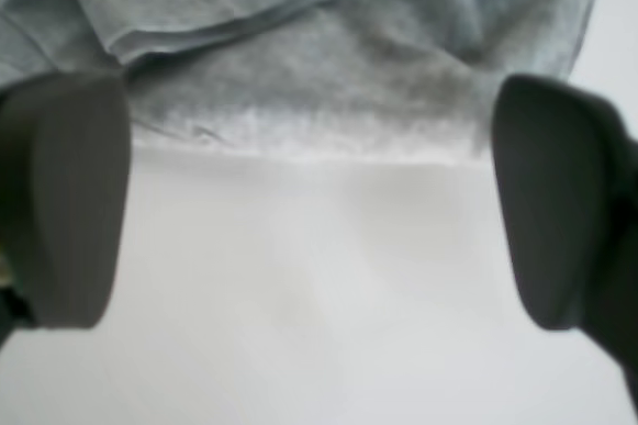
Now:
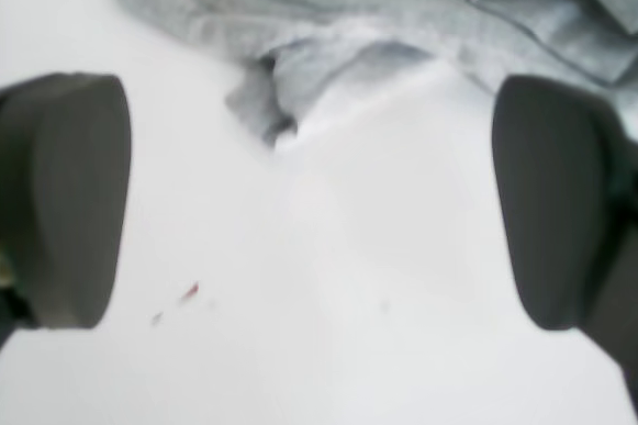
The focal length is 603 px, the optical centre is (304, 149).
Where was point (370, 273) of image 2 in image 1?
out of view
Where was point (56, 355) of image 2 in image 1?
out of view
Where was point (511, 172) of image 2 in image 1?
on the gripper
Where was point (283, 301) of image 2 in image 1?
out of view
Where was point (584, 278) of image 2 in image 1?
on the gripper
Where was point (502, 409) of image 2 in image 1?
out of view
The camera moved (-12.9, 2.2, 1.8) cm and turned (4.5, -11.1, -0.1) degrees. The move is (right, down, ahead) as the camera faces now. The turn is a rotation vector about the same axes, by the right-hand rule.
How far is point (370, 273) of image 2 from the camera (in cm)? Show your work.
Same point in image 1: out of view, so can't triangulate
Depth ≈ 21.2 cm
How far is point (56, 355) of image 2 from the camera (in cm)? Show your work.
Same point in image 1: out of view, so can't triangulate
Depth ≈ 24.4 cm
